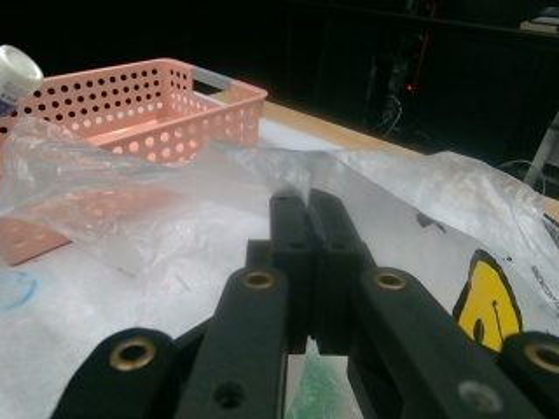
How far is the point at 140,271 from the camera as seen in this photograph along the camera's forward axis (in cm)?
29.2

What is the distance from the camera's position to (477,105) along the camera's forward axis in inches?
66.73

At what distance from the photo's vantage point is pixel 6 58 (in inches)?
9.33

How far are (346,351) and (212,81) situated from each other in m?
0.437

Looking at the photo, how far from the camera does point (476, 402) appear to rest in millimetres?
47

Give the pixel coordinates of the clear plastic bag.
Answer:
(191, 210)

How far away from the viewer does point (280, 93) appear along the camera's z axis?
1.618 metres

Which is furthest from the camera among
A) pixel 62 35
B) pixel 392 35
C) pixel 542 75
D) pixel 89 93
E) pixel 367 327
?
pixel 392 35

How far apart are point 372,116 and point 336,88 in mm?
303

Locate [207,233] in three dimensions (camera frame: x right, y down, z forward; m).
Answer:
(-0.060, 0.020, 0.316)

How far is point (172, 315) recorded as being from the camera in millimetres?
260

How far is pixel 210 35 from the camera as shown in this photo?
49.01 inches

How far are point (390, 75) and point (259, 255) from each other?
2.064 m

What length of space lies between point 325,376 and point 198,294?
10.9cm

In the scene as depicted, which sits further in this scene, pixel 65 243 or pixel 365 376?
pixel 65 243

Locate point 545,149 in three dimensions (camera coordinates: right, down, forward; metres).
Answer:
(0.999, -0.226, 1.435)

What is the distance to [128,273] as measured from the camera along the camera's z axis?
0.292 m

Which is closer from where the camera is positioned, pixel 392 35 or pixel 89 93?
pixel 89 93
